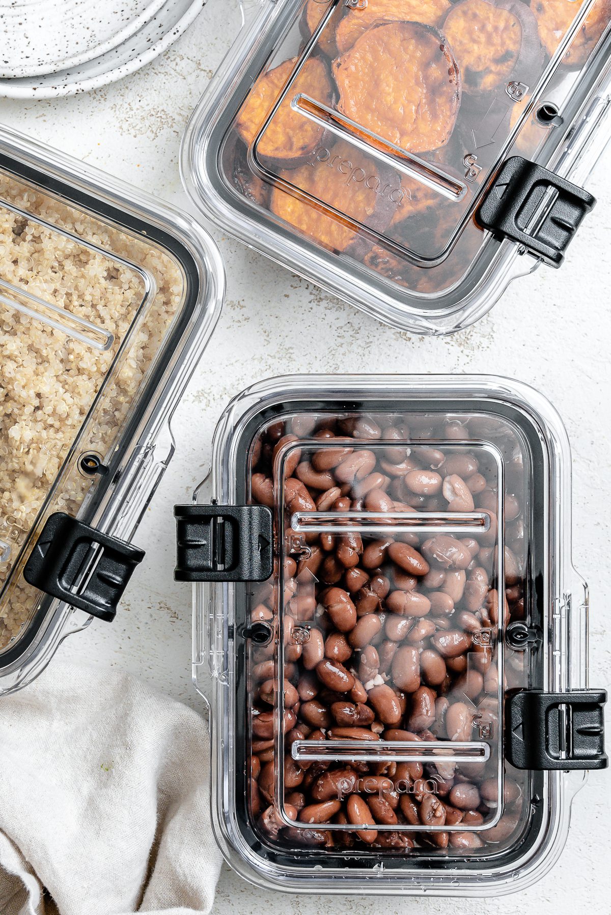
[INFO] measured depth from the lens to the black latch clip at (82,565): 419 mm
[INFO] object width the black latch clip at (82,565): 28 mm
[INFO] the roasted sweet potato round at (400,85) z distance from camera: 434 mm
